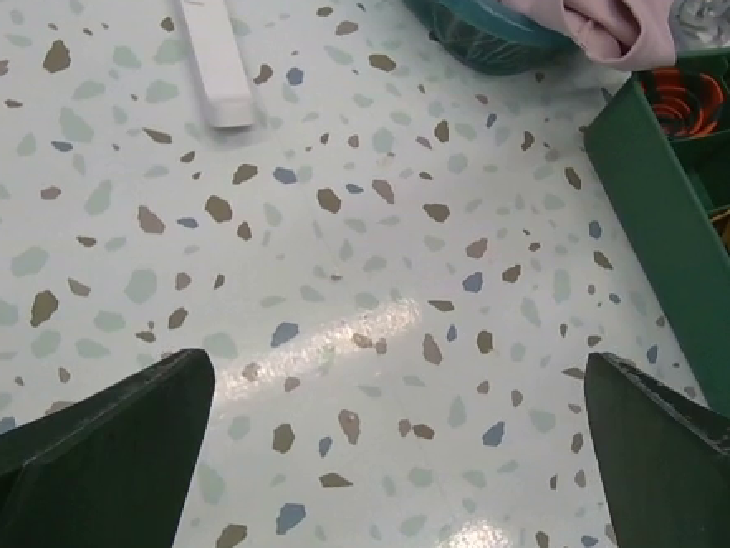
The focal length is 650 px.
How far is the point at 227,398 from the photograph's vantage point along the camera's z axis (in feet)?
1.218

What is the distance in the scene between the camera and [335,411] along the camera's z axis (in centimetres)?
38.4

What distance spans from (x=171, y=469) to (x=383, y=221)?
1.056ft

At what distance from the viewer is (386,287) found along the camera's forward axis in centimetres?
42.2

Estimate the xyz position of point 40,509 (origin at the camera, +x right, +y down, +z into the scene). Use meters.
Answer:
(-0.041, 0.030, 0.087)

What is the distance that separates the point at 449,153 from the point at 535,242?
0.092 m

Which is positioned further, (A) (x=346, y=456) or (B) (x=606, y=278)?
(B) (x=606, y=278)

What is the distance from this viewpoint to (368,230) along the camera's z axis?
17.07 inches

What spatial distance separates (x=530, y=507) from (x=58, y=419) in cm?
34.9

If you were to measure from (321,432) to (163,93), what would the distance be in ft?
0.783

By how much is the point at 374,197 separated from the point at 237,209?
9.2cm

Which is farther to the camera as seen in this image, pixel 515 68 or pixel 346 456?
pixel 515 68

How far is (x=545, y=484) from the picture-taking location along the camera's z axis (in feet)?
1.320

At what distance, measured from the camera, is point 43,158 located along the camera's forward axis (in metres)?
0.392

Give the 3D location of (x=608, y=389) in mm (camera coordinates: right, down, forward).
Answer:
(49, 23, 126)

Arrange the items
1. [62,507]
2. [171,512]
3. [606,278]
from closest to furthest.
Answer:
[62,507] → [171,512] → [606,278]

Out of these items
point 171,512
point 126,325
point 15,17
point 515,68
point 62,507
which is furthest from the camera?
point 515,68

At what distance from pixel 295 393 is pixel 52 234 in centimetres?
16.2

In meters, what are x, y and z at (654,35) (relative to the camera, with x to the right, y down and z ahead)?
(0.196, -0.162, 0.414)

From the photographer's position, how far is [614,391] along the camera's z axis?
0.401ft

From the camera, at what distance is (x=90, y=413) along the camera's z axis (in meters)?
0.107

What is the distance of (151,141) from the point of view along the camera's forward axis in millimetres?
414

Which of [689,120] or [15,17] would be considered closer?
[15,17]
